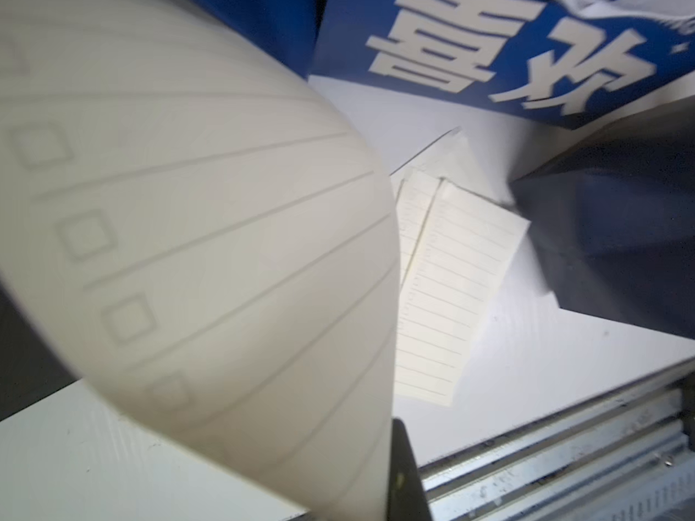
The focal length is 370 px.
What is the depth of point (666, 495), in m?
0.35
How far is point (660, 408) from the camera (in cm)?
34.2
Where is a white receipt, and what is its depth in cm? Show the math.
Pixel: (472, 236)
Edges: (401, 394), (486, 200)
Size in the image = √((486 - 401)² + (394 - 200)²) = 212 px
Real size ≈ 14.0 cm
Depth = focal length × real size / size in the image = 370 × 14.0 / 212 = 24.4 cm
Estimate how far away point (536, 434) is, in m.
0.29
